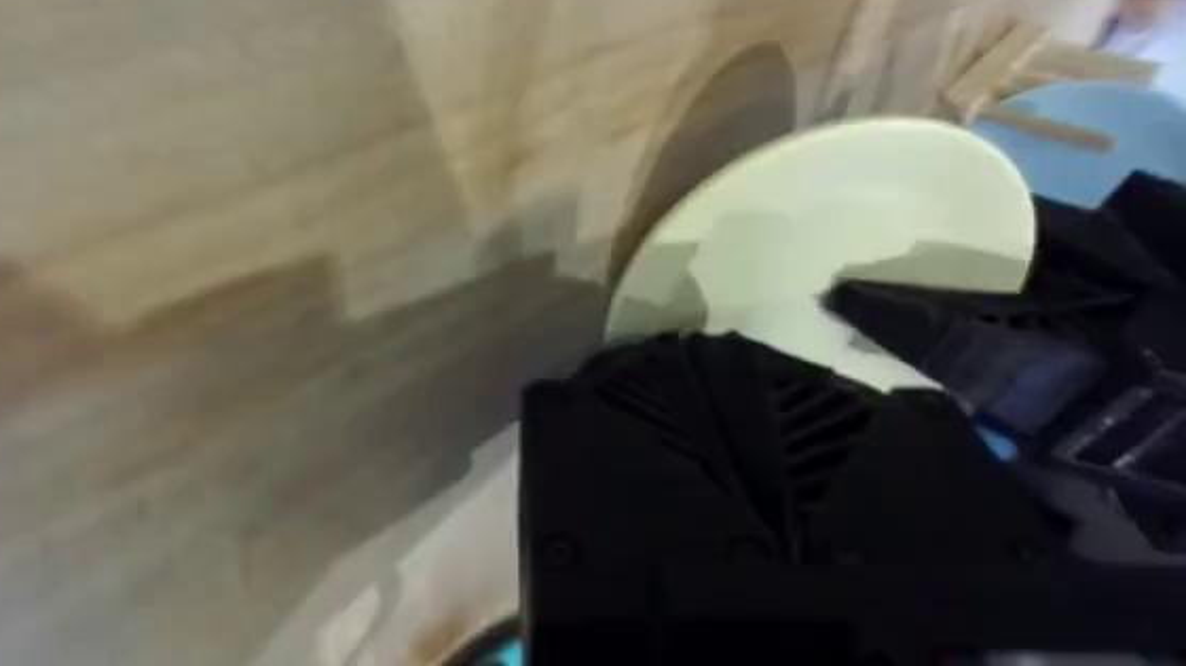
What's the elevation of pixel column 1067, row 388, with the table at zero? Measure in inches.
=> 3.7 inches
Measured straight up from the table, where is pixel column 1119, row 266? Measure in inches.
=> 3.6 inches
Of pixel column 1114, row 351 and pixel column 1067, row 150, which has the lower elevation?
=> pixel column 1067, row 150
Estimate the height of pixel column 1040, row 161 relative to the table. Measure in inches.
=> 2.0 inches
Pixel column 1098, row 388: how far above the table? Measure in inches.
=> 4.0 inches
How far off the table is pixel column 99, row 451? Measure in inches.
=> 0.0 inches
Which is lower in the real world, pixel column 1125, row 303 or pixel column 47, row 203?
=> pixel column 47, row 203
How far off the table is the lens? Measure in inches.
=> 3.2 inches
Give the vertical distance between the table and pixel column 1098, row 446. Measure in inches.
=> 4.2 inches
